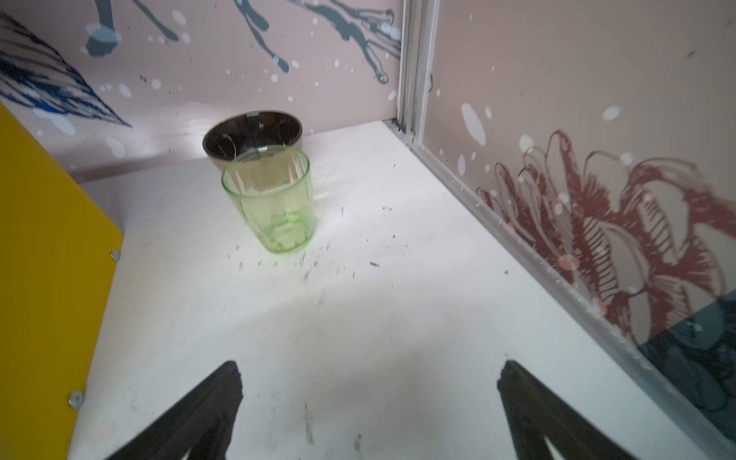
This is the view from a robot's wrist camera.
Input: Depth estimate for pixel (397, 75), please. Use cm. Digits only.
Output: 48.3
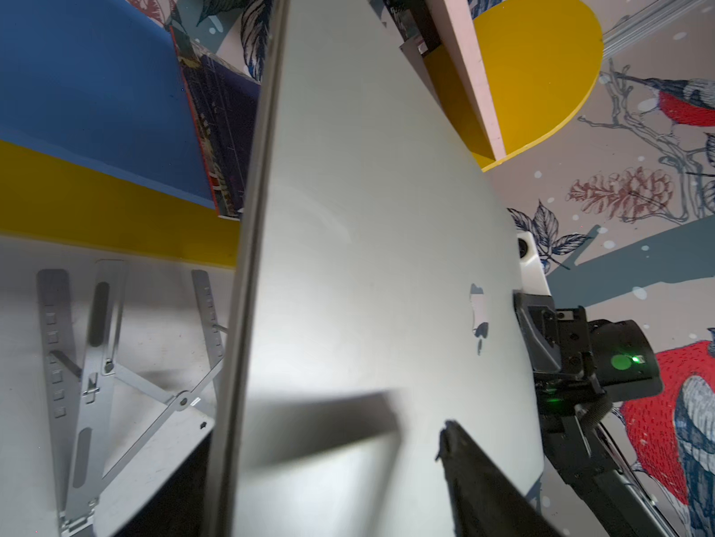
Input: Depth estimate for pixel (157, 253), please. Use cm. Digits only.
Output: 37.7
